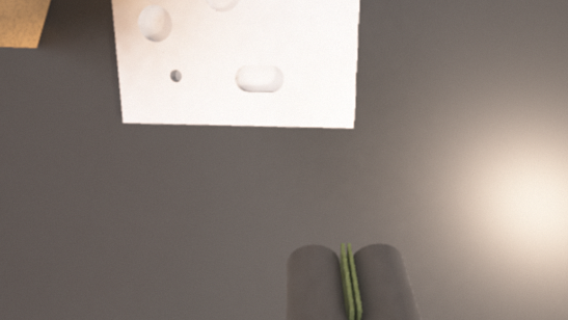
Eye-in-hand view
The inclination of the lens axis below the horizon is 76 degrees.
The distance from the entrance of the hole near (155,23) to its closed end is 7 mm.
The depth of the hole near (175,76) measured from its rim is 7 mm.
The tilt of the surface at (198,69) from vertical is 90 degrees.
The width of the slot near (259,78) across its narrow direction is 13 mm.
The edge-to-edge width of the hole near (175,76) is 6 mm.
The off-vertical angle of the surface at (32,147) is 90 degrees.
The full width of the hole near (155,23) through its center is 17 mm.
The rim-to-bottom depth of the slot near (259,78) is 7 mm.
